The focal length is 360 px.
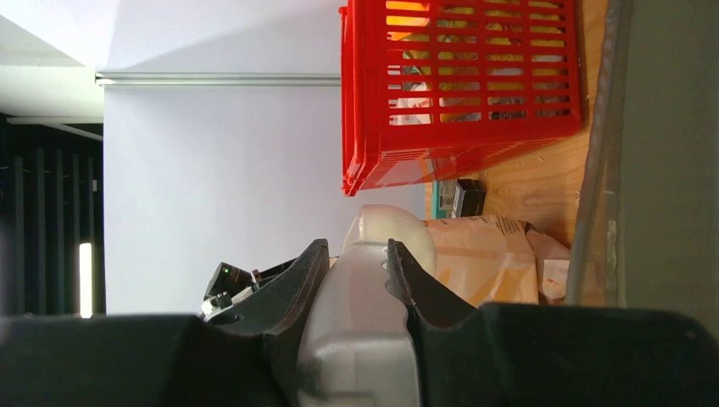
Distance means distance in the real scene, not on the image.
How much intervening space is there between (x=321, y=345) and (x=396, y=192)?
1.018 meters

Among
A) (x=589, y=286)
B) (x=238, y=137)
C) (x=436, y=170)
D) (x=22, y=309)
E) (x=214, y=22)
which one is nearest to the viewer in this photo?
(x=589, y=286)

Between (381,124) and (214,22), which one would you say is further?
(214,22)

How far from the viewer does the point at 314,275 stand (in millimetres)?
101

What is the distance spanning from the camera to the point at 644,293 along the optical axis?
0.804ft

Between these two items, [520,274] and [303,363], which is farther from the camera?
[520,274]

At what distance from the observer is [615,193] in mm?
243

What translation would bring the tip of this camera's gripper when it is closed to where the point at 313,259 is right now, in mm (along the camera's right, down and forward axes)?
(-7, 0, -35)

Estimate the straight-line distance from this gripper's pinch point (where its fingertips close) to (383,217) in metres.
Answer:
0.043

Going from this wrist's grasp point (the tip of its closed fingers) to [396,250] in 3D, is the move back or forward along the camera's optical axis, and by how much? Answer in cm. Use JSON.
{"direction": "back", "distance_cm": 2.7}

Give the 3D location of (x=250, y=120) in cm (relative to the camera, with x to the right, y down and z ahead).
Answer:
(-31.0, -23.7, 107.0)

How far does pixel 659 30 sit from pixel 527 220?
0.297m

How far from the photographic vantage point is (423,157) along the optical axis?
402 mm

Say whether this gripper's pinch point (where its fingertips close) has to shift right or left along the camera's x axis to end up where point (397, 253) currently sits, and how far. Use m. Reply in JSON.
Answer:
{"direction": "right", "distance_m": 0.019}

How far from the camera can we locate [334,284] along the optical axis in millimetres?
109

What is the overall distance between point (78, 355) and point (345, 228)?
1057mm

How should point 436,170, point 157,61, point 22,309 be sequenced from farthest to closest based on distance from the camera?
1. point 22,309
2. point 157,61
3. point 436,170

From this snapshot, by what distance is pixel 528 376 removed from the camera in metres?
0.030

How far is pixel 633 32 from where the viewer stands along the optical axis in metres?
0.230

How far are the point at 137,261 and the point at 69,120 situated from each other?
1613 millimetres

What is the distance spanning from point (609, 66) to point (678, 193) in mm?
99

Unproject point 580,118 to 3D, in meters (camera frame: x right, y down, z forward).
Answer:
(0.232, -0.086, 0.373)

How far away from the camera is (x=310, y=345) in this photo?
3.05 inches

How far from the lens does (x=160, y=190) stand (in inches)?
41.63

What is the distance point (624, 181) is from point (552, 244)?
0.181 metres

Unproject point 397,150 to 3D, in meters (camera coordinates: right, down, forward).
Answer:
(0.039, -0.047, 0.339)

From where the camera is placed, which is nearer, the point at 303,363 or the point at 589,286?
the point at 303,363
